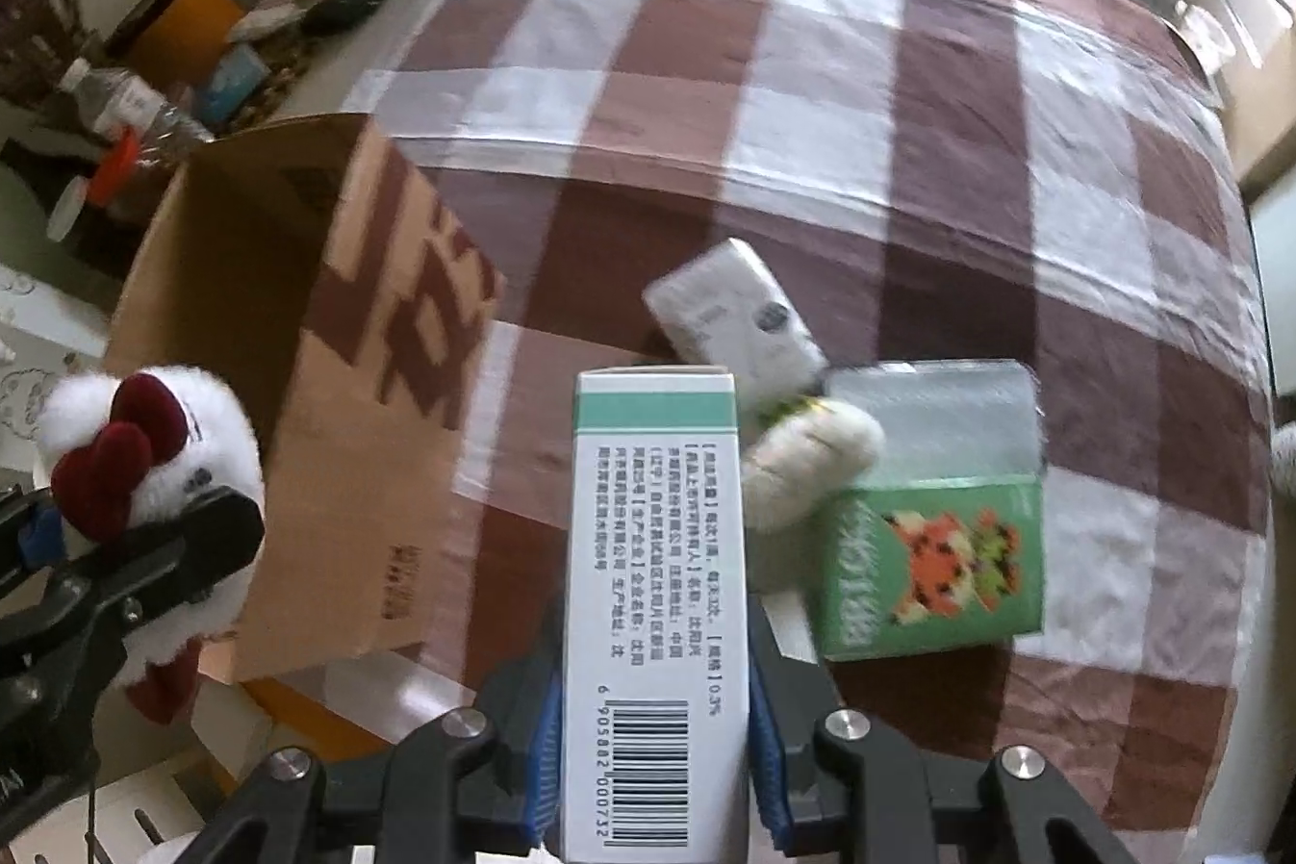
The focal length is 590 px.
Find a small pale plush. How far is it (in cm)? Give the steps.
Pixel: (809, 464)
Opposite edges: (773, 424), (829, 498)
Apparent size = sqrt((829 - 773)^2 + (498 - 424)^2) = 93 px
Actual size: about 4.3 cm
Distance = focal length * actual size / apparent size = 590 * 4.3 / 93 = 27.3 cm
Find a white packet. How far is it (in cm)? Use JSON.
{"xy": [732, 319], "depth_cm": 28.8}
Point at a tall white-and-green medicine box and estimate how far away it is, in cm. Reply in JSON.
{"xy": [655, 608], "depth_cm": 9.6}
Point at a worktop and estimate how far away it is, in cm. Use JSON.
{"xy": [953, 108], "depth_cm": 32.8}
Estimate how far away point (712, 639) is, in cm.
9.4
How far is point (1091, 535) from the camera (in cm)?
27.4
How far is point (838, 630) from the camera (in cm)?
25.4
